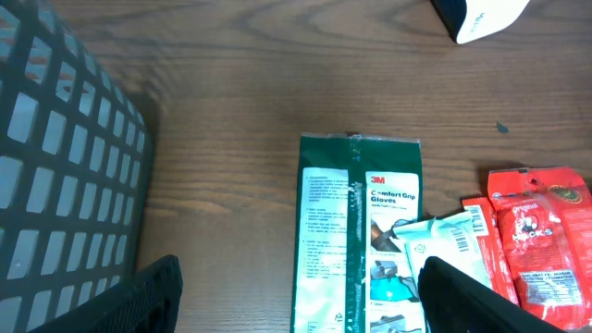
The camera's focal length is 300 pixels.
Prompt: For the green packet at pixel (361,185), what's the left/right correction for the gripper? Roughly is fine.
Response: Approximately 0.07 m right.

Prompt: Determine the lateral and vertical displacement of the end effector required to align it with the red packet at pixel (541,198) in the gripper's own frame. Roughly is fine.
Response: It's 0.25 m right and 0.09 m down in the gripper's frame.

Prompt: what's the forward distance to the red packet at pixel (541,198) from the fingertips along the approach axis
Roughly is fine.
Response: 0.19 m.

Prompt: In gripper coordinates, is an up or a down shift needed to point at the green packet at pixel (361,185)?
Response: It's down in the gripper's frame.

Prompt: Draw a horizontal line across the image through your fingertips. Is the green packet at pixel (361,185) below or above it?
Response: In the image, the green packet at pixel (361,185) is above the fingertips.

